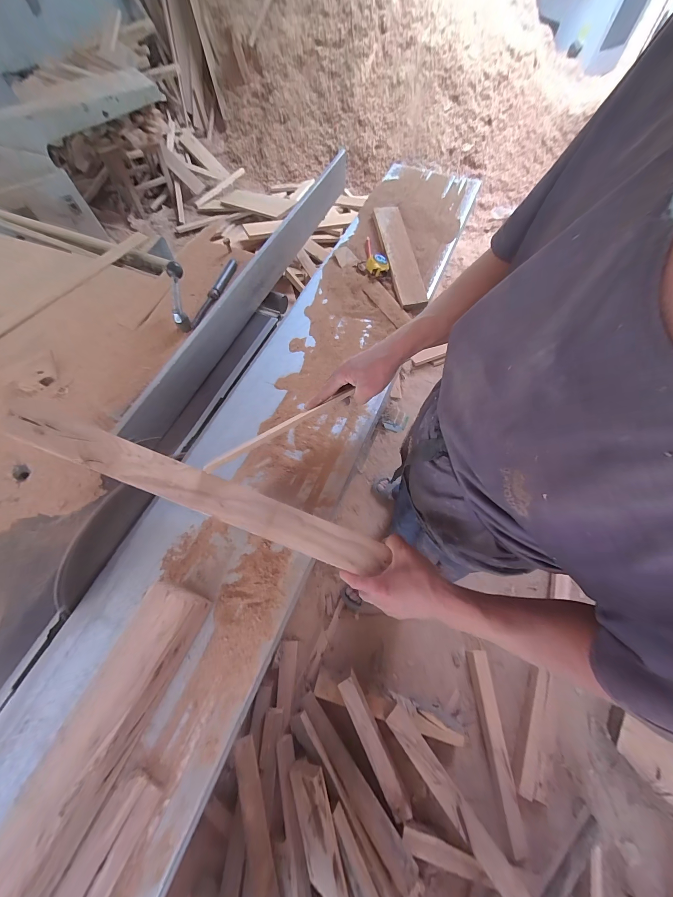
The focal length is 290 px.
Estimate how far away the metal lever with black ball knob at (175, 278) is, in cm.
59.7
